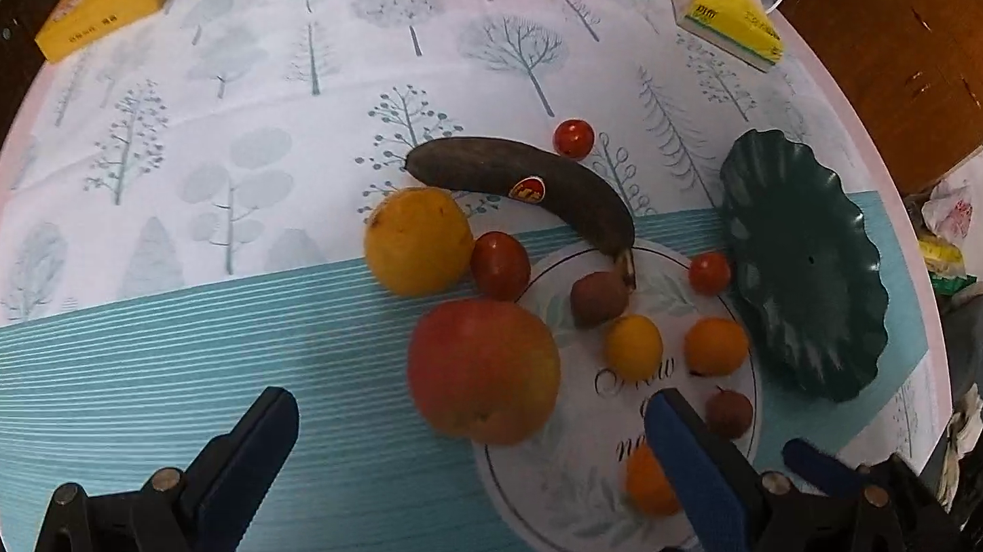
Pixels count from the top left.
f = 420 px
### What is the Euclidean distance between the dark banana seen at (508,168) and the yellow tissue pack seen at (715,0)?
0.365 m

### What is the Euclidean distance between the apple seen at (482,358) and the dark green scalloped plate seen at (806,257)?
0.311 m

### Give the depth of the apple seen at (482,358) relative to the camera.
0.158 m

### will need to grip the apple seen at (482,358), how wide is it
0.064 m

### What's the distance to the dark banana seen at (508,168) from the camera position?
0.229 m

